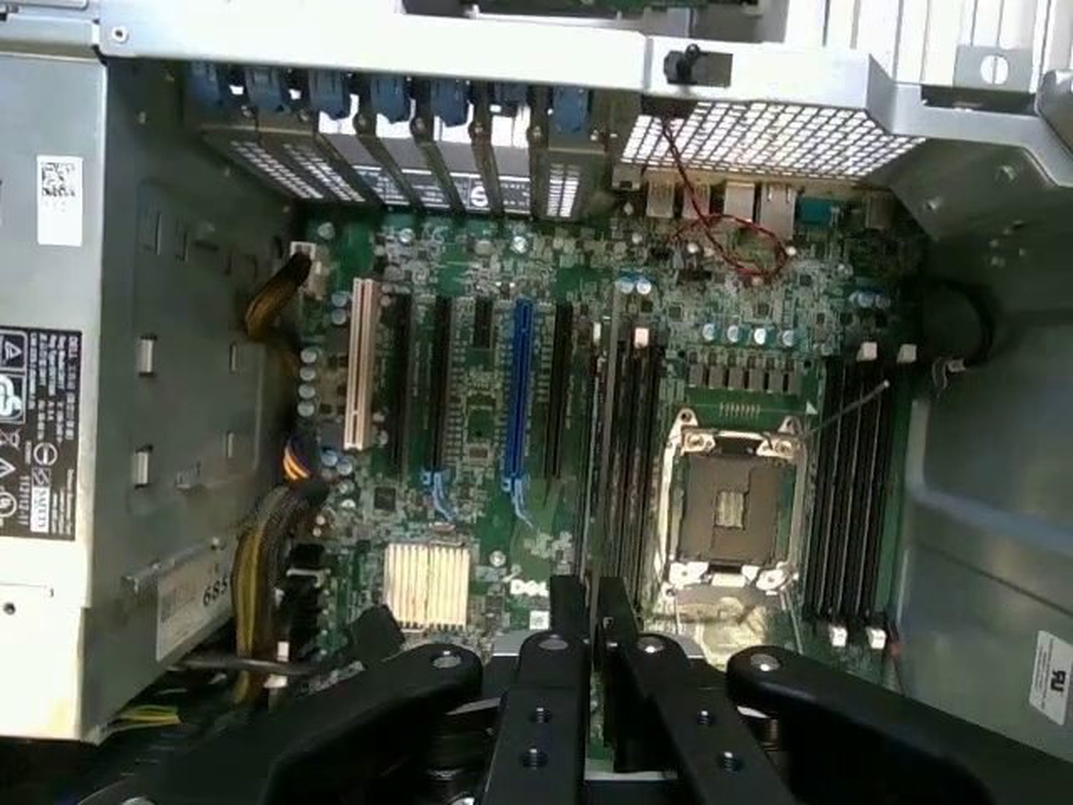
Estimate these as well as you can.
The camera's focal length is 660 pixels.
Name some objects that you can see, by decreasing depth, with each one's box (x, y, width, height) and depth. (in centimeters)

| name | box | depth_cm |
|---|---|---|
| CPU socket | [657, 409, 151, 188] | 34.9 |
| green motherboard | [297, 198, 625, 483] | 34.8 |
| black expansion slot | [803, 359, 96, 270] | 34.7 |
| black expansion slot | [389, 295, 25, 180] | 33.9 |
| black expansion slot | [424, 297, 29, 174] | 33.8 |
| black expansion slot | [545, 304, 28, 174] | 33.8 |
| blue expansion slot | [501, 300, 34, 225] | 33.6 |
| black expansion slot | [471, 297, 24, 54] | 33.6 |
| red wire | [662, 119, 128, 163] | 32.7 |
| black yellow cable bundle | [107, 704, 76, 32] | 28.4 |
| black yellow cable bundle | [243, 252, 69, 124] | 27.5 |
| black yellow cable bundle | [231, 481, 94, 222] | 26.5 |

